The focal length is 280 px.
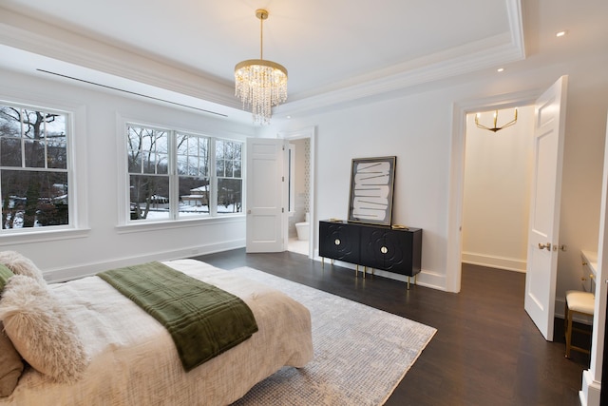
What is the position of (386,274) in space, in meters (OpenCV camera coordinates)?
(1.25, 1.09, 4.23)

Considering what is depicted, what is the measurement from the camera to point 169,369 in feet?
4.46

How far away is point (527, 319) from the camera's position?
9.46ft

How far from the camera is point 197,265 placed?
2592mm

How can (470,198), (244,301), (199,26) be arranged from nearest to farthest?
(244,301)
(199,26)
(470,198)

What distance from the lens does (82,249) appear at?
396 centimetres

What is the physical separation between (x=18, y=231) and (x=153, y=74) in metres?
2.64

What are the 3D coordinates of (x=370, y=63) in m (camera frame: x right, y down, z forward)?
(0.87, -1.82, 3.61)

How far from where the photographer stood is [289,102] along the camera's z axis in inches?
194

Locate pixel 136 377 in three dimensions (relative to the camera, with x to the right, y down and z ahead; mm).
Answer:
(-768, 796, 1270)

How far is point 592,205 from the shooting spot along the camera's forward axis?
2811 mm

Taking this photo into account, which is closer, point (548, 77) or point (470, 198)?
point (548, 77)

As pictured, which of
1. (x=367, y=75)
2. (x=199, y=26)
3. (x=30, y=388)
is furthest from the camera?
(x=367, y=75)

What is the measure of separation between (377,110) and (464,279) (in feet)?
9.43

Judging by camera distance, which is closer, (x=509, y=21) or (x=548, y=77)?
(x=509, y=21)

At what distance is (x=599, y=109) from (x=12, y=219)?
680 centimetres

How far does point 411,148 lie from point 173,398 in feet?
12.6

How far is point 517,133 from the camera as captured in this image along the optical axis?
4.57 m

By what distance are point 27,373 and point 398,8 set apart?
3.43 meters

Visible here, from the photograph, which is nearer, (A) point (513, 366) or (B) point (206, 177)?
(A) point (513, 366)

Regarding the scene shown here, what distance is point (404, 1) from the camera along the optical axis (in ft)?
7.84

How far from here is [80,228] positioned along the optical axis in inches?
155

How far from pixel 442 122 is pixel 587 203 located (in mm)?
1748
